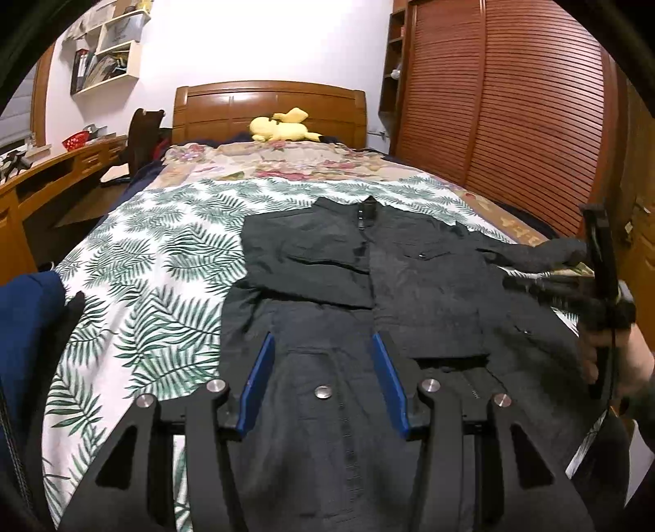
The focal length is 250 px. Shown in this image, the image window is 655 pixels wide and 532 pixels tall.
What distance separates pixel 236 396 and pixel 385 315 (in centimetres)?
24.8

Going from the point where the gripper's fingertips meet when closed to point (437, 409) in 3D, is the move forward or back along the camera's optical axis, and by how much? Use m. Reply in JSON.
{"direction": "back", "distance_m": 0.070}

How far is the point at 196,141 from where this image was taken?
132.0 centimetres

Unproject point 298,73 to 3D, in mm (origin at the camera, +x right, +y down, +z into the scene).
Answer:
(-206, -1512, 1466)

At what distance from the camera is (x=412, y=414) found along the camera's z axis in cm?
6.4

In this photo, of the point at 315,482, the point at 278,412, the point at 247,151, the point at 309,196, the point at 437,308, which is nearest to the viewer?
the point at 315,482

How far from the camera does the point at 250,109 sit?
1.436 meters

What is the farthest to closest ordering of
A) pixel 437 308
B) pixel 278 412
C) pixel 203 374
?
pixel 437 308 → pixel 203 374 → pixel 278 412

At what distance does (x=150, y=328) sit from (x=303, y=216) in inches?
15.02

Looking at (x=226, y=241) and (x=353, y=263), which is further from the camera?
(x=226, y=241)

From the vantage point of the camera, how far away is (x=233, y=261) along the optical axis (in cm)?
39.9

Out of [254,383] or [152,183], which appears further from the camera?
[152,183]

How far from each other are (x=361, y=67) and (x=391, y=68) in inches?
10.24

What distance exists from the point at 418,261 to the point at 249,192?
516 millimetres

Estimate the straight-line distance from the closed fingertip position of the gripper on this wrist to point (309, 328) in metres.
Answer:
0.154

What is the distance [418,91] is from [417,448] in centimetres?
180.2

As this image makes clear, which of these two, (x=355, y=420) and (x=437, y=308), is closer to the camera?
(x=355, y=420)

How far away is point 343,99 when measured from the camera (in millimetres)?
1625

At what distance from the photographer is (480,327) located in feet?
0.876

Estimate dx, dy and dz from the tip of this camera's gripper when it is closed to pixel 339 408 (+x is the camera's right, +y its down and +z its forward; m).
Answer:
(0.013, 0.083, 0.065)

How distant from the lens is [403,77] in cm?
129.8

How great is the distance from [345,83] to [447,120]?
98.9cm

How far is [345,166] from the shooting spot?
1.216 m

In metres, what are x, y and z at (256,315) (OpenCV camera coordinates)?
(-0.082, 0.051, 0.287)

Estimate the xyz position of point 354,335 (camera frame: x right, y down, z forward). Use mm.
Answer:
(32, 72, 277)

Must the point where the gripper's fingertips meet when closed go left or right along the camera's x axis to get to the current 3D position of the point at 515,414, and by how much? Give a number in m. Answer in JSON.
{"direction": "right", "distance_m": 0.060}

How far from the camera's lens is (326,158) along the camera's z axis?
134.3 centimetres
